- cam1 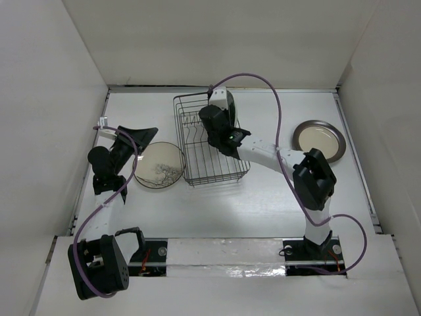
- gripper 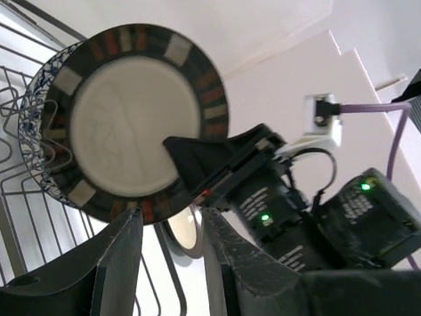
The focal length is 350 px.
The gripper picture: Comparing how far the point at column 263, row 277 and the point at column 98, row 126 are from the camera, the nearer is the point at column 263, row 277.
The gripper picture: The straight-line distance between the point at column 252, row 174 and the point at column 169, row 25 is 54.2 cm.
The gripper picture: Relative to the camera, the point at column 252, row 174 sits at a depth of 31.2 cm.
